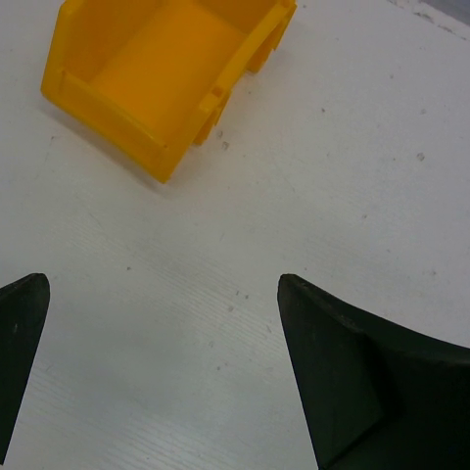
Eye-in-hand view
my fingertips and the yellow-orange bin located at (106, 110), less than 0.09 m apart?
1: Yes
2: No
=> 2
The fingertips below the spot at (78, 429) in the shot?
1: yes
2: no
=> 2
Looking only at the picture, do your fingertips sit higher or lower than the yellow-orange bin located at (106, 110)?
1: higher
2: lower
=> 2
